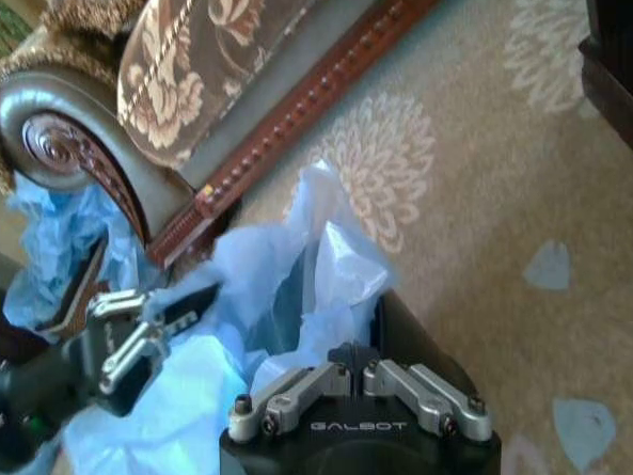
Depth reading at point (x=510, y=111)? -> 59.3 centimeters
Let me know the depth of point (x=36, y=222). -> 131.8 centimeters
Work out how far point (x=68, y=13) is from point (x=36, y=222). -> 77.2 centimeters
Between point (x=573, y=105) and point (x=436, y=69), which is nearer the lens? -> point (x=573, y=105)
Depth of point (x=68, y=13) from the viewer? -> 81.3 centimeters
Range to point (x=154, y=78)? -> 75.0 centimeters
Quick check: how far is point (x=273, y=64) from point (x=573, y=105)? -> 57.8 centimeters
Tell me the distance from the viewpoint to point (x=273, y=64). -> 78.7 centimeters
